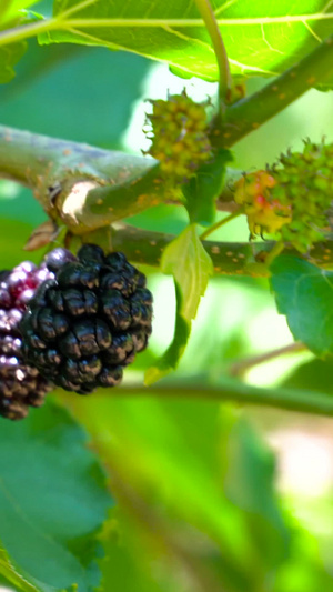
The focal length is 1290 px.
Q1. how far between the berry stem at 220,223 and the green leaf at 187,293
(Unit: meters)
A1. around 0.017 m

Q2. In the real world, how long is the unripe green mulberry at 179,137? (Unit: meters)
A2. around 0.011 m

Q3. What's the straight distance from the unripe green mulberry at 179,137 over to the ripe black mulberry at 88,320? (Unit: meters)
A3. around 0.032 m

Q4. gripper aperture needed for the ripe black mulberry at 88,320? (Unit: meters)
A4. around 0.017 m

